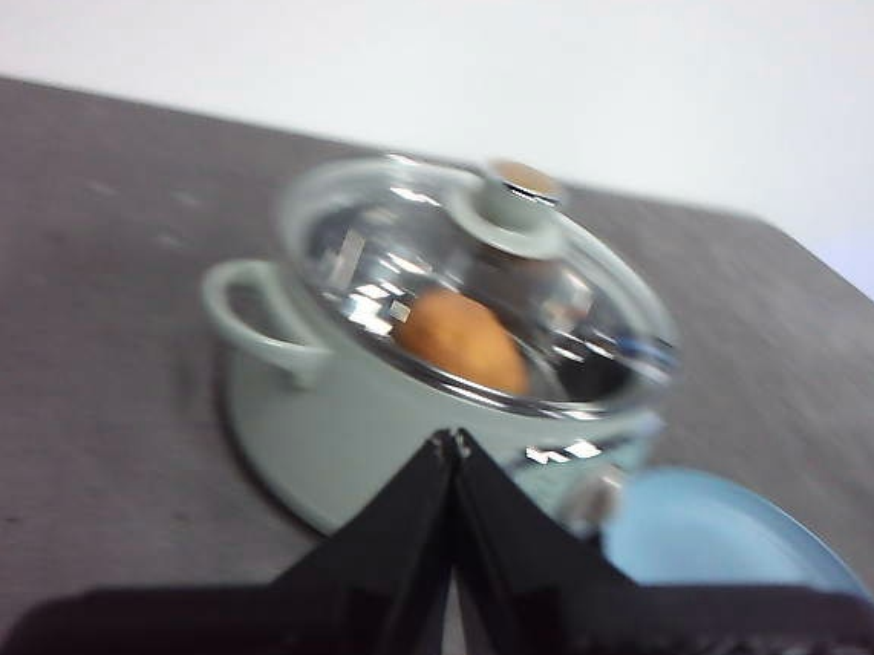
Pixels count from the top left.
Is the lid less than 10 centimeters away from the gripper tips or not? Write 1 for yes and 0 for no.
0
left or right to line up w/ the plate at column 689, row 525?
Right, no doubt.
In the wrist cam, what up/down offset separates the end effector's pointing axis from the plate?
22.9 centimeters down in the wrist view.
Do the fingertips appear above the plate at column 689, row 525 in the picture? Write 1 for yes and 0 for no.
1.
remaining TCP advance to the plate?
27.6 centimeters or so.
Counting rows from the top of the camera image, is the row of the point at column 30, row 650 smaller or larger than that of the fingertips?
The row number is larger for the point at column 30, row 650.
